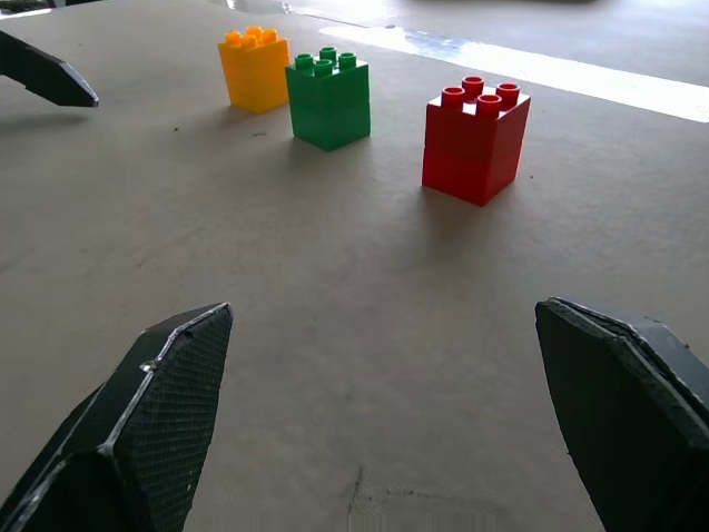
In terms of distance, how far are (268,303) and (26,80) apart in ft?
0.884

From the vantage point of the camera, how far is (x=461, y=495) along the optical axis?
0.334 feet

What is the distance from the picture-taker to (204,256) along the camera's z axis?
175 millimetres

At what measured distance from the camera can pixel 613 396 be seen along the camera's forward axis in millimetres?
70

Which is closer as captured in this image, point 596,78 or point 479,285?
point 479,285

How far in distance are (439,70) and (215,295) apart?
0.253 meters

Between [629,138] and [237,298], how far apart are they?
0.692 feet

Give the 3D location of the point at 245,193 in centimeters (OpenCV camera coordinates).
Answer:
(-5.2, -3.5, 21.0)

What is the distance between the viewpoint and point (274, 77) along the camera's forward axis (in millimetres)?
279

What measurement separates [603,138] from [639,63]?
134mm

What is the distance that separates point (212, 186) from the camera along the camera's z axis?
216 mm

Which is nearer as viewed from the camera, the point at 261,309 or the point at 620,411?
the point at 620,411

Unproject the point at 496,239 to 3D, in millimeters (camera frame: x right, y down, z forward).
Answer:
(55, -10, 172)

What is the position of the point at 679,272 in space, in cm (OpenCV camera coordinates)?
(11.1, 0.2, 15.1)

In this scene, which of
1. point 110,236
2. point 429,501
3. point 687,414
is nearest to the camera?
point 687,414

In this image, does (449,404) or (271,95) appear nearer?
(449,404)

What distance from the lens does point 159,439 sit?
6.6 cm

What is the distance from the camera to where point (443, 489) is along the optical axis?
0.103 metres

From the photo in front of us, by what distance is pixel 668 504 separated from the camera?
6.1cm

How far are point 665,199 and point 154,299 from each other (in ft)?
0.679

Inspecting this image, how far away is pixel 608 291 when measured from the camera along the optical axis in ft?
0.481

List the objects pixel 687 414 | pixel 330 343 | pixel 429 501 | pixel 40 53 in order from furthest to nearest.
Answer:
pixel 40 53 > pixel 330 343 > pixel 429 501 > pixel 687 414

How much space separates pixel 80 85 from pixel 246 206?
0.186 m
